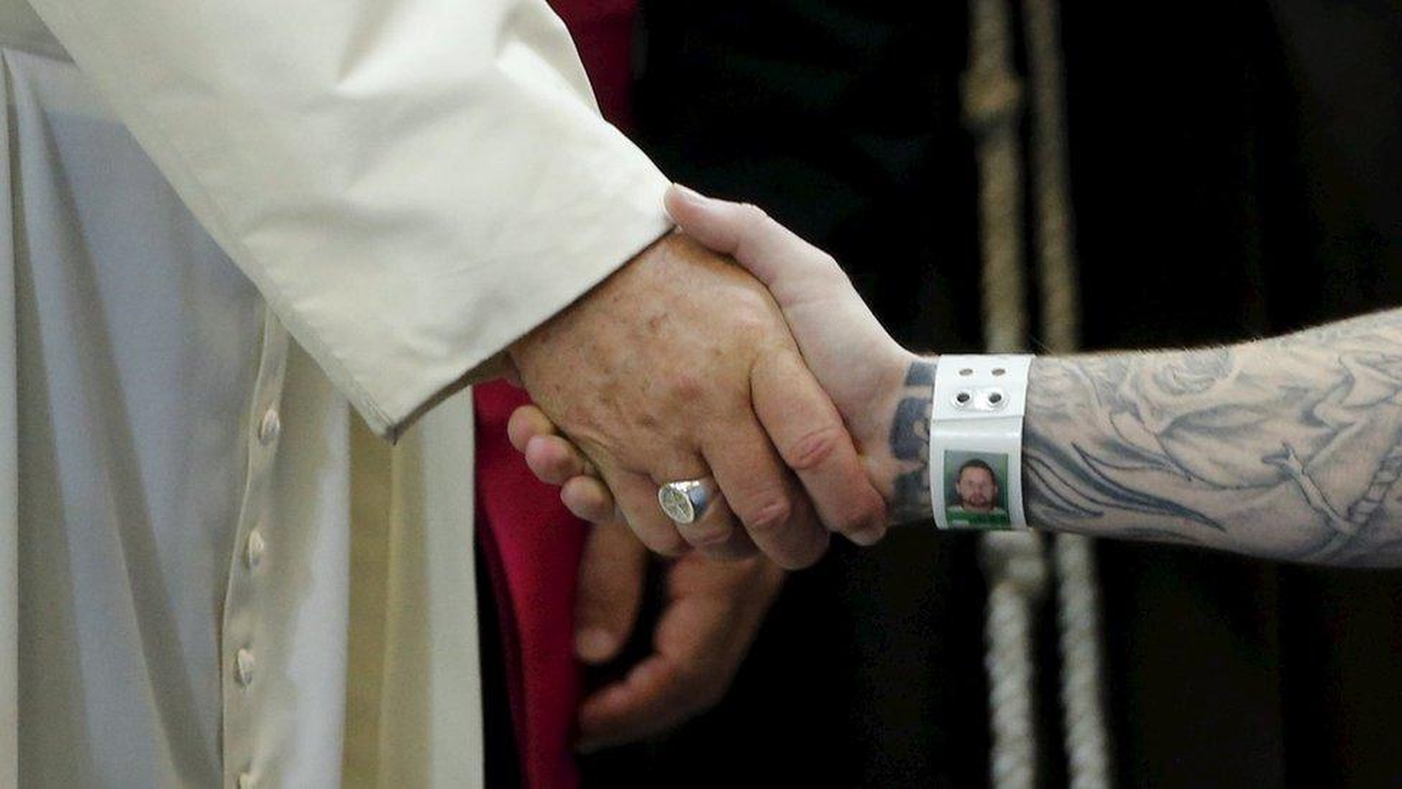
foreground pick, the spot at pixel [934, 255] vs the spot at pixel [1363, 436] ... spot at pixel [1363, 436]
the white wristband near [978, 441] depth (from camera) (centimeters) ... 91
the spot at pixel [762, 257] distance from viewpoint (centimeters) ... 96
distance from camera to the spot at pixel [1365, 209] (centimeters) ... 104
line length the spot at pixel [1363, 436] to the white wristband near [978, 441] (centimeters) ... 14
